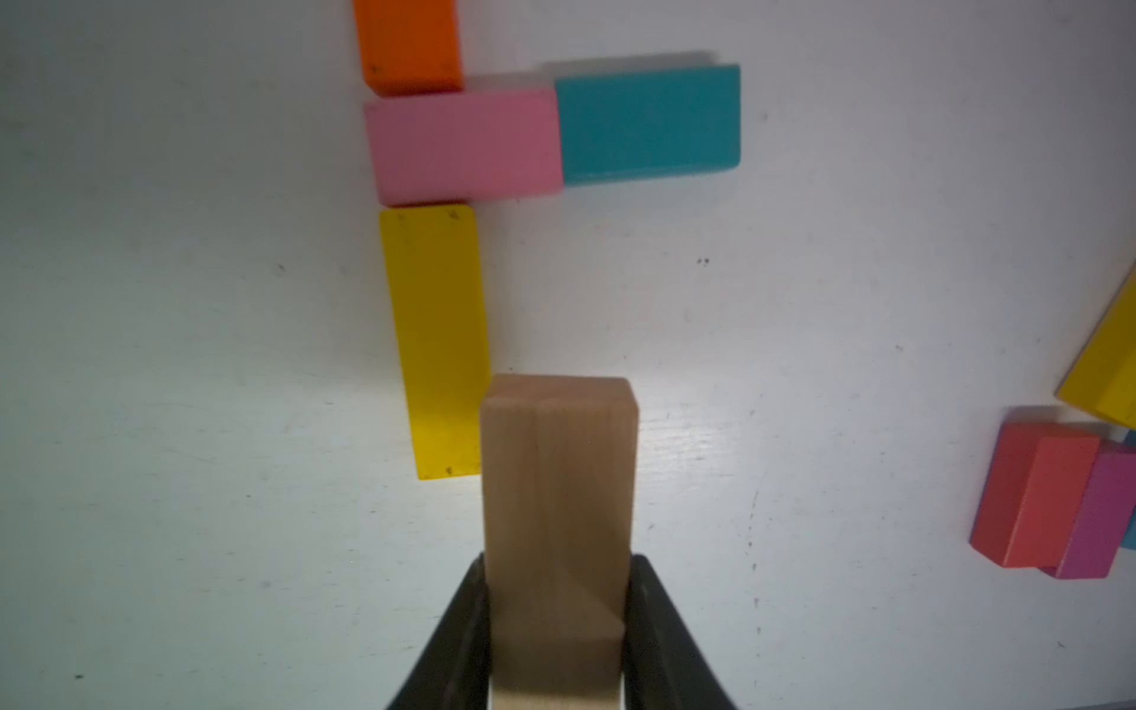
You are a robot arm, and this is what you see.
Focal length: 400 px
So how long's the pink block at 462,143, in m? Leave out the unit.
0.059
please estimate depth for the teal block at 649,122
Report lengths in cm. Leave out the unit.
12.5
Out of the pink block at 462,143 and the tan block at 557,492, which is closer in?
tan block
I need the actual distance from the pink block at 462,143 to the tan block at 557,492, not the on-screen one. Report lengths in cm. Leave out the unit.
10.4
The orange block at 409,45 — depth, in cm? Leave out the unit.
11.9
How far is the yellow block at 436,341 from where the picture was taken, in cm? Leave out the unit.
13.6
